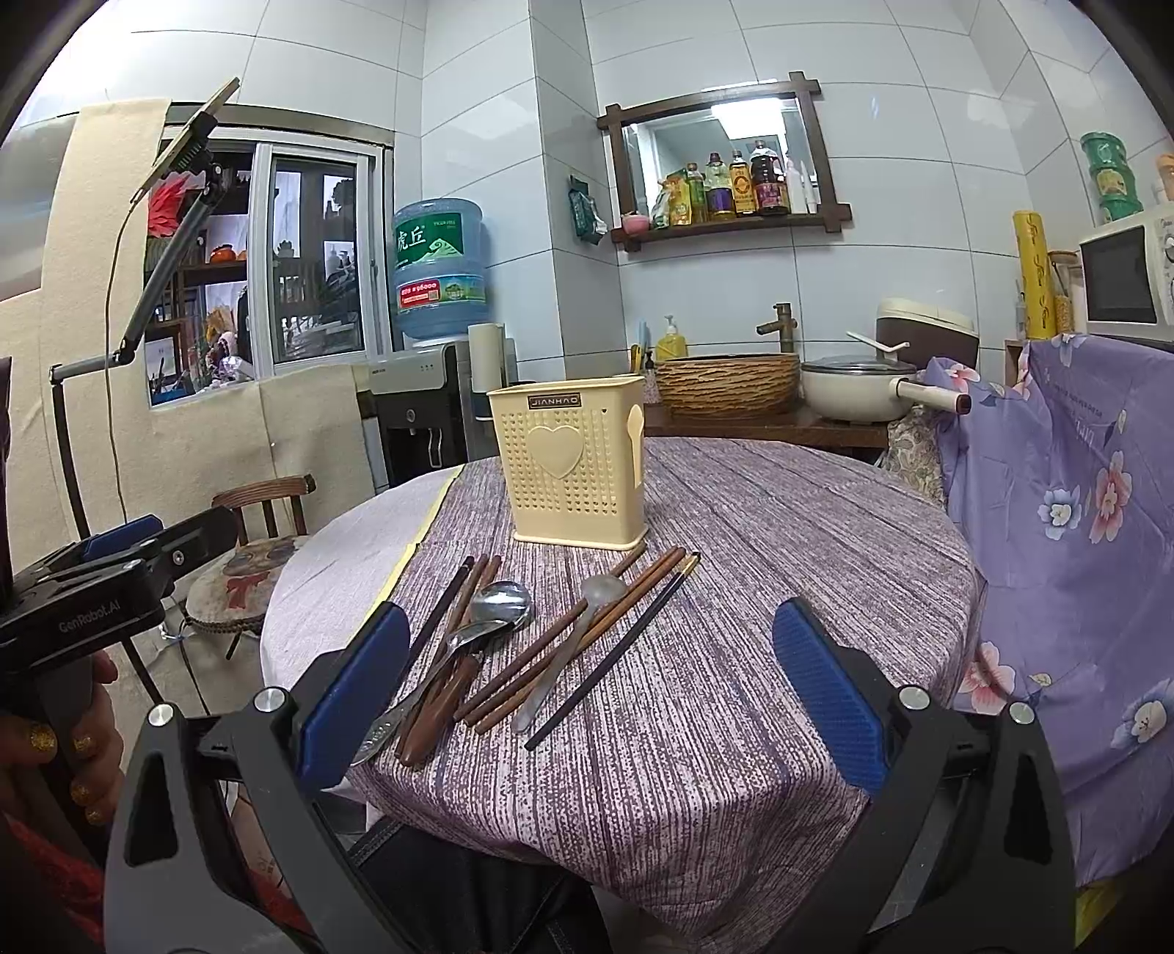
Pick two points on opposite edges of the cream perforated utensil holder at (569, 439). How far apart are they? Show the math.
True size ≈ 15.8 cm
Edges: (565, 380), (569, 544)
Size in the image = √((569 − 565)² + (544 − 380)²) = 164 px
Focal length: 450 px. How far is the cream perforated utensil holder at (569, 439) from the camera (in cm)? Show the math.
Depth = focal length × true size ÷ size in the image = 450 × 15.8 ÷ 164 = 43.4 cm
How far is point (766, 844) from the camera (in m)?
0.157
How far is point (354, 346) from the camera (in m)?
1.173
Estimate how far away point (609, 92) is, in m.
1.209
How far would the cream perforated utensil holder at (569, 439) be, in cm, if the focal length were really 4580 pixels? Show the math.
Depth = focal length × true size ÷ size in the image = 4580 × 15.8 ÷ 164 = 441.2 cm
